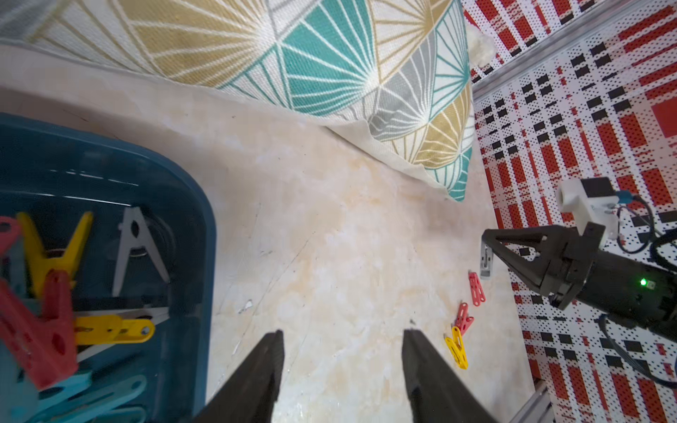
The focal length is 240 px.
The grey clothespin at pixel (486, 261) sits 11.5 inches from the gripper's fingertips.
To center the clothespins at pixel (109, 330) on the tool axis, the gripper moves 5.1 inches to the left and 1.1 inches down.
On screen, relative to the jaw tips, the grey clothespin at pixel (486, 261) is higher.
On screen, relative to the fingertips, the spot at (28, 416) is lower.
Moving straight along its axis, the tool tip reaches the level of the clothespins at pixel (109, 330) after 1.1 inches.
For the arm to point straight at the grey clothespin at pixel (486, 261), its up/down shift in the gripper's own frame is 4.4 inches down.
